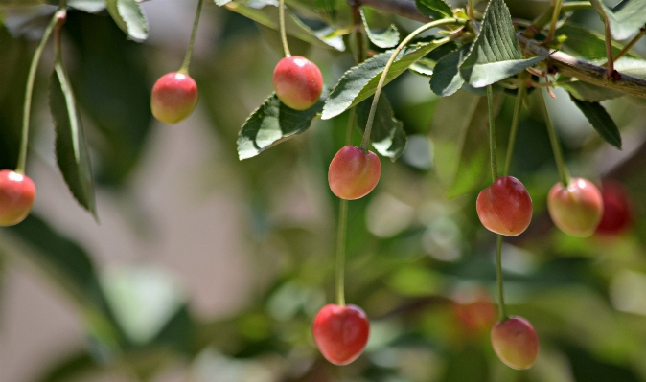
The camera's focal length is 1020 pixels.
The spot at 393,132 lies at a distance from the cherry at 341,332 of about 6 cm.
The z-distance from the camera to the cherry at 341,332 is 29 cm.
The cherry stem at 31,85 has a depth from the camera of 28 cm.
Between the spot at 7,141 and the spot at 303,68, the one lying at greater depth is the spot at 7,141.
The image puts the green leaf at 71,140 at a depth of 27 cm.
